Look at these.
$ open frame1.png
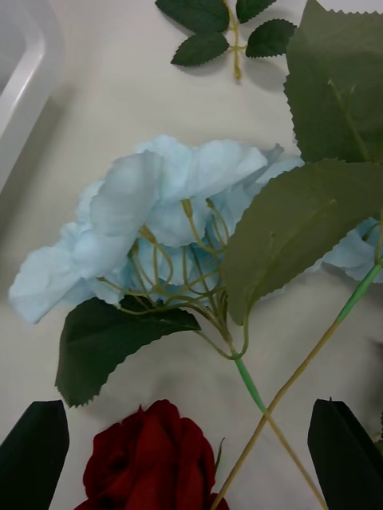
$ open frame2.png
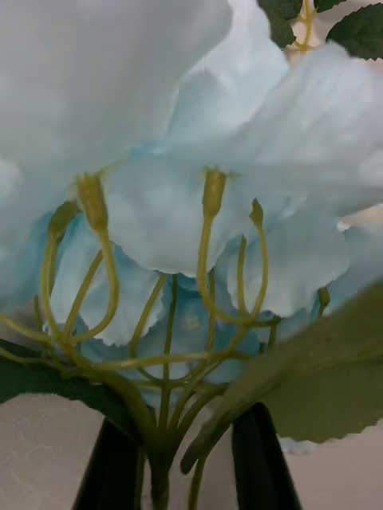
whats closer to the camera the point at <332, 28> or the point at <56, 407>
the point at <56, 407>
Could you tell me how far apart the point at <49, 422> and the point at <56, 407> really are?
around 6 mm
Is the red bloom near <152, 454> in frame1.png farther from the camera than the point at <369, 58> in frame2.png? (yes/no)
yes
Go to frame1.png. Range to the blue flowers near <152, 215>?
around 144 mm
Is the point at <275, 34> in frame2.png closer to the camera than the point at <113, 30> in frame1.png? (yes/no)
yes
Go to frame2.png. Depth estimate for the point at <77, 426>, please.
around 121 mm
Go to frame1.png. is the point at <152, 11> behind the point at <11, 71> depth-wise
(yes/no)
yes
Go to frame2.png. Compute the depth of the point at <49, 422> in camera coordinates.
around 121 mm
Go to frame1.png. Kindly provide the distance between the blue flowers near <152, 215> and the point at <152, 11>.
around 207 mm
